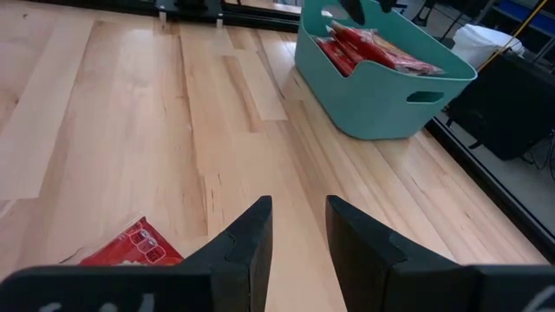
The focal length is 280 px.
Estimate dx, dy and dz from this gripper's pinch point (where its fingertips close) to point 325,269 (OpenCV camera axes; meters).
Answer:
(0.036, 0.085, 0.150)

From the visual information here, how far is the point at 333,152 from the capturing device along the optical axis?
0.38 meters

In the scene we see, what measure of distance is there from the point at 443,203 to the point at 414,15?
4019mm

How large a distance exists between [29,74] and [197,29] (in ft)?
0.94

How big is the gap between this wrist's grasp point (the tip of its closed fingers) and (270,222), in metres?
0.02

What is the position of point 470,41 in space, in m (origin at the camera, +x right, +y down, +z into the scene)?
(1.395, -0.836, 2.000)

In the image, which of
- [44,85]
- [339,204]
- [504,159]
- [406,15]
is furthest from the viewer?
[406,15]

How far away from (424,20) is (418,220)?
4.08 m

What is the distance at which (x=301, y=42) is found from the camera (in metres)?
0.48

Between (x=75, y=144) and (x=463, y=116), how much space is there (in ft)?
7.78

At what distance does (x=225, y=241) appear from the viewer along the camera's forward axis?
2.71 inches

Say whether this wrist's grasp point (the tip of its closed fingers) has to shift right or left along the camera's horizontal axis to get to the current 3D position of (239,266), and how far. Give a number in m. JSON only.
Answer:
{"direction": "left", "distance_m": 0.018}

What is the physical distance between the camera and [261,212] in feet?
0.29

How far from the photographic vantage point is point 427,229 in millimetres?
325

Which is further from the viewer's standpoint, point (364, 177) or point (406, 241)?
point (364, 177)

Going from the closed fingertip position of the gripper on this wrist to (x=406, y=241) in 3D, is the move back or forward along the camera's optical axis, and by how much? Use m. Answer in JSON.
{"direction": "back", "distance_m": 0.040}

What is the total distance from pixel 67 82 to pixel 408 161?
466mm

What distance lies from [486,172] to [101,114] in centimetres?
51.7

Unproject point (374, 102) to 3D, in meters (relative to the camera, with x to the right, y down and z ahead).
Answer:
(0.125, -0.070, 0.356)

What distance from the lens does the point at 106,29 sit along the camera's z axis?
460 millimetres

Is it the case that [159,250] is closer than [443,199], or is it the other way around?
[159,250]

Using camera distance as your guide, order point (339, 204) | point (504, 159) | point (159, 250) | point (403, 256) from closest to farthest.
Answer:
point (403, 256) → point (339, 204) → point (159, 250) → point (504, 159)

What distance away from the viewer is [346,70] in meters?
0.41

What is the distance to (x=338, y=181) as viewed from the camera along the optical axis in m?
0.34

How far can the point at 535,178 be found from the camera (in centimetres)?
190.8

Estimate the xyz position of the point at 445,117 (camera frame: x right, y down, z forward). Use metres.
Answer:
(1.276, -0.305, 2.107)

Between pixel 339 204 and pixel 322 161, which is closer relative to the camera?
pixel 339 204
